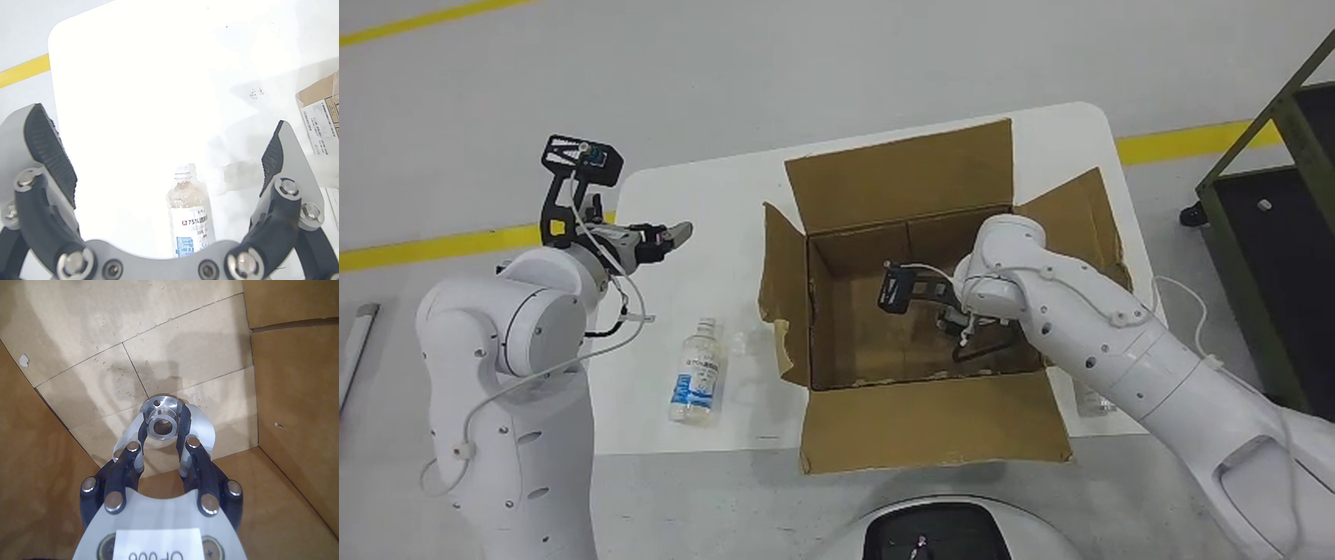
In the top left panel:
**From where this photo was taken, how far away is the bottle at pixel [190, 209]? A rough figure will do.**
14 in

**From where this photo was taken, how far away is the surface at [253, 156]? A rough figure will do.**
16 in

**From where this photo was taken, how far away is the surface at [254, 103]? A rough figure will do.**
16 in

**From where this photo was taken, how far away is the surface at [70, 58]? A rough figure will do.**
19 in

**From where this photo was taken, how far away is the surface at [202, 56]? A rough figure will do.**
16 in

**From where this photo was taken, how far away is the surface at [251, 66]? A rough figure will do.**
16 in

